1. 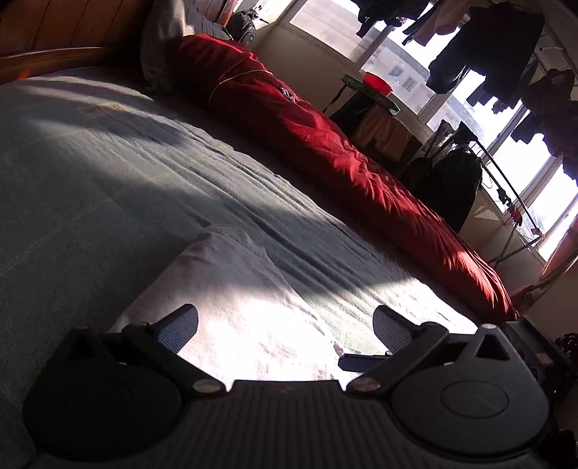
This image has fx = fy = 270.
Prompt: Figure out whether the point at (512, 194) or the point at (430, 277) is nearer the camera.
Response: That's the point at (430, 277).

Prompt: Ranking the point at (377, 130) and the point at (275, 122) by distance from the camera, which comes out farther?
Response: Farther: the point at (377, 130)

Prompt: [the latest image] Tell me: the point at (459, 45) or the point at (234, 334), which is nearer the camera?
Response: The point at (234, 334) sits closer.

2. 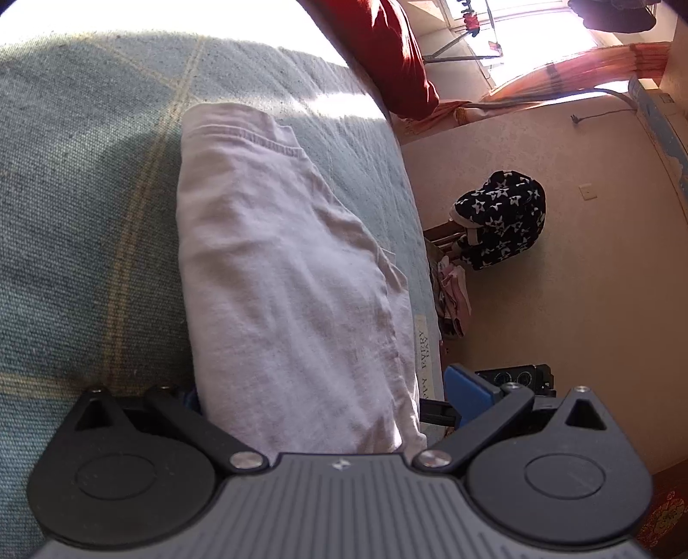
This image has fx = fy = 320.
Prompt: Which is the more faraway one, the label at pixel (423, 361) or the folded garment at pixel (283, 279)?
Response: The label.

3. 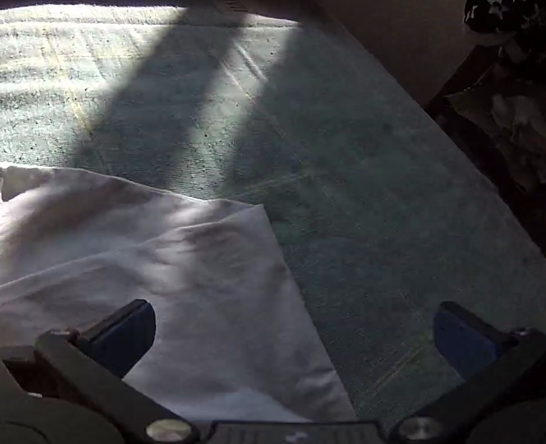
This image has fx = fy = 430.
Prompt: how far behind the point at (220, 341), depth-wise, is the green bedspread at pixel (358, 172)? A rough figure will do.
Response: Looks like 165 mm.

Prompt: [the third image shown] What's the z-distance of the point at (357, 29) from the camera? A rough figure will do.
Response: Estimated at 1599 mm.

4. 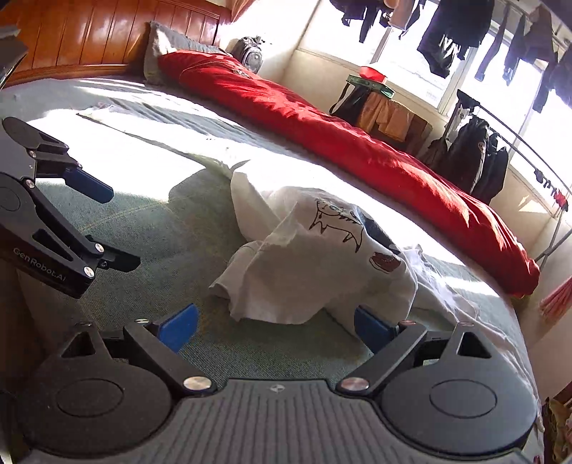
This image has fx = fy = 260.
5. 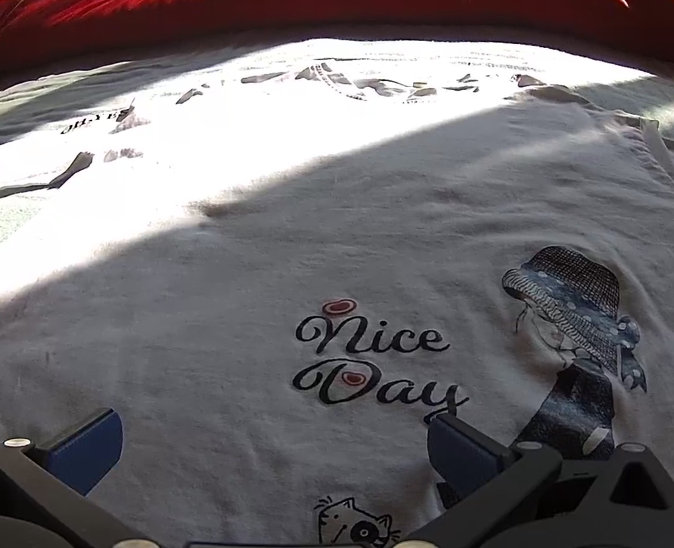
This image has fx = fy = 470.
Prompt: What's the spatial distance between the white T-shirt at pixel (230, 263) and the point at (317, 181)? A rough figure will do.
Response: Somewhere around 83 mm.

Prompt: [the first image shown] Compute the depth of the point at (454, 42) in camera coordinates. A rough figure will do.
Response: Estimated at 1194 mm.

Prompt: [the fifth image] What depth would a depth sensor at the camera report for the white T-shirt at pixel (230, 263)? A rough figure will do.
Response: The camera is 242 mm from the white T-shirt at pixel (230, 263).

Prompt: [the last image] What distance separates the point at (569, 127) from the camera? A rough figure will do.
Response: It's roughly 335 mm from the lens.

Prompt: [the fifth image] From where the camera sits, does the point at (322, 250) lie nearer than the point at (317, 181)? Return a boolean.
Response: true

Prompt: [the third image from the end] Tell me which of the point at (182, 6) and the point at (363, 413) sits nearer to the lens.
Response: The point at (363, 413) is closest.

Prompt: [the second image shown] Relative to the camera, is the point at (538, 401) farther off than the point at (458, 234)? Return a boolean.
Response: false

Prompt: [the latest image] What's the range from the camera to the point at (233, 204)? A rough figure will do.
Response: Its depth is about 281 mm.

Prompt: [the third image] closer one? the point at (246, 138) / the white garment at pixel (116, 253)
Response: The white garment at pixel (116, 253) is closer.

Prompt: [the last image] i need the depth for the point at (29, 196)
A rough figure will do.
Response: Roughly 331 mm.

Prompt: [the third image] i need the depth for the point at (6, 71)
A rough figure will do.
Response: Close to 246 mm.

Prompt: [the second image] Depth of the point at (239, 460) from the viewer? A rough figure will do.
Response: 62 mm, roughly.

